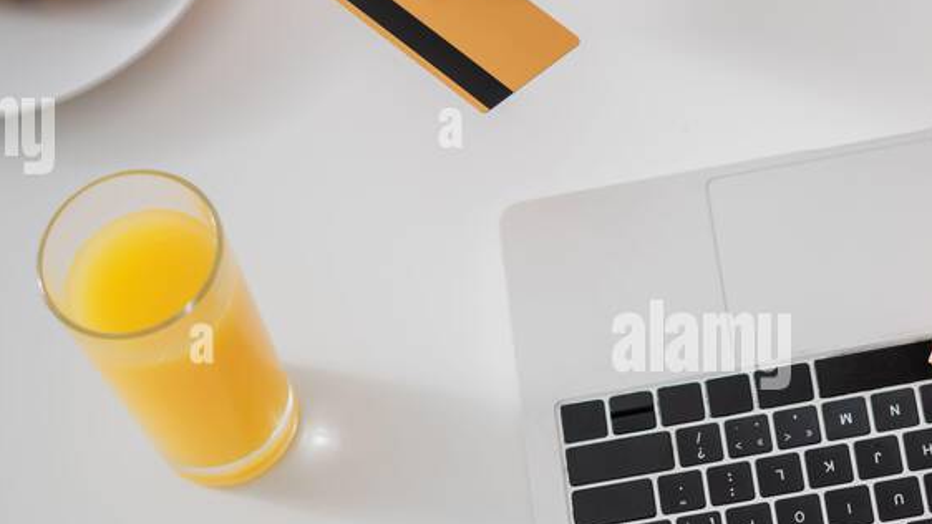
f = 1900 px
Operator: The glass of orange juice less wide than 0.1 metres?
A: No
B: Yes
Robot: B
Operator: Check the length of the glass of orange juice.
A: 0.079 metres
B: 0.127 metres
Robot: B
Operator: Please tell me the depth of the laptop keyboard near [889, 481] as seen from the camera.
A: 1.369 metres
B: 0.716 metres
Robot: B
